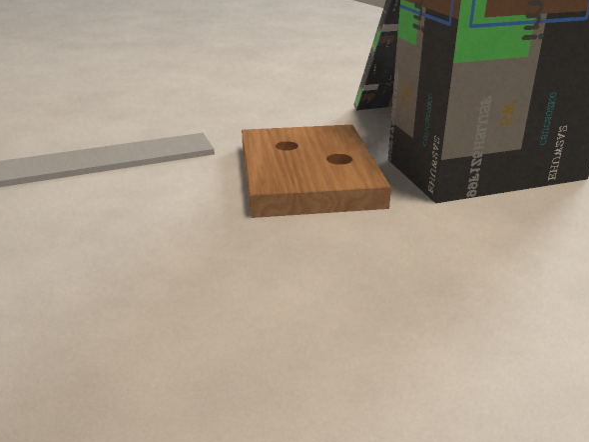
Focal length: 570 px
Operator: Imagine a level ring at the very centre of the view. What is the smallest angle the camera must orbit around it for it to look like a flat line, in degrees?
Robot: 30
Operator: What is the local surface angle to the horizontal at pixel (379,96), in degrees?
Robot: 62
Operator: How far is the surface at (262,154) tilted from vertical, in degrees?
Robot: 90
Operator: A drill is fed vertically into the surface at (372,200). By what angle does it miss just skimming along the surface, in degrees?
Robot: 0
